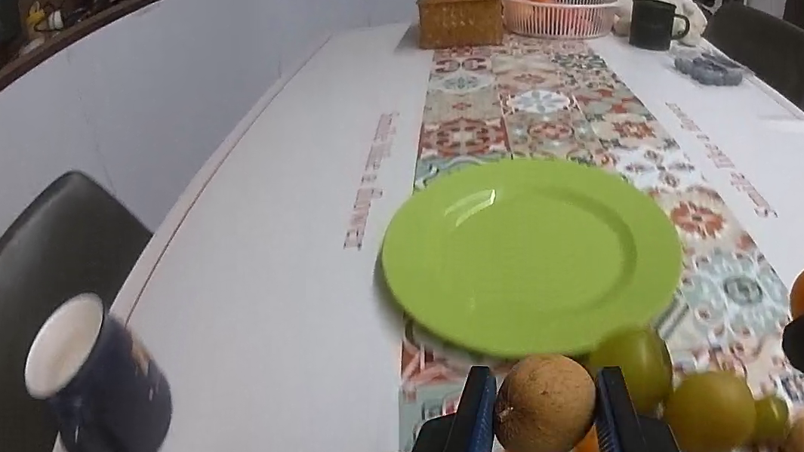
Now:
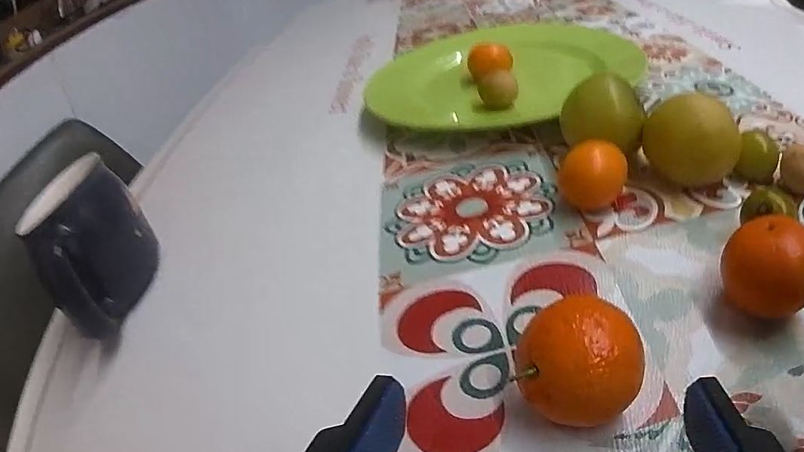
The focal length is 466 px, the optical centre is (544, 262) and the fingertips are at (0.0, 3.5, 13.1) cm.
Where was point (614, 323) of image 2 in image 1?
out of view
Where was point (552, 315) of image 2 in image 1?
out of view
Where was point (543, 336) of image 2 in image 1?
out of view
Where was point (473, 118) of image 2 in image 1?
[494, 327]
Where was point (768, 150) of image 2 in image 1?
[779, 418]
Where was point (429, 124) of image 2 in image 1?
[447, 329]
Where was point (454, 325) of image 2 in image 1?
out of view
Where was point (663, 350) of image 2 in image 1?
out of view
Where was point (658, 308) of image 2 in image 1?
out of view
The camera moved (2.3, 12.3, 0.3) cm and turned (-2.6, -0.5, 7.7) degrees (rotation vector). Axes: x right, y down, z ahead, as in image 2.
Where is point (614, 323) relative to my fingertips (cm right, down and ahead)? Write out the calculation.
In image 1: out of view, so can't triangulate
Estimated depth ≈ 13.7 cm
Right of the camera = (x - centre x) * depth / focal length = (614 - 544) * 13.7 / 466 = 2.1 cm
Down from the camera = (y - centre y) * depth / focal length = (323 - 262) * 13.7 / 466 = 1.8 cm
From the fingertips = (right, down, depth) - fingertips = (2.1, 1.8, 13.7) - (0.0, 3.5, 13.1) = (2.1, -1.7, 0.6) cm
Between the fingers? maybe
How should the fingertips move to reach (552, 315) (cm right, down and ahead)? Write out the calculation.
In image 1: out of view, so can't triangulate
Estimated depth ≈ 13.9 cm
Right of the camera = (x - centre x) * depth / focal length = (552 - 544) * 13.9 / 466 = 0.2 cm
Down from the camera = (y - centre y) * depth / focal length = (315 - 262) * 13.9 / 466 = 1.6 cm
From the fingertips = (right, down, depth) - fingertips = (0.2, 1.6, 13.9) - (0.0, 3.5, 13.1) = (0.2, -1.9, 0.8) cm
Between the fingers? maybe
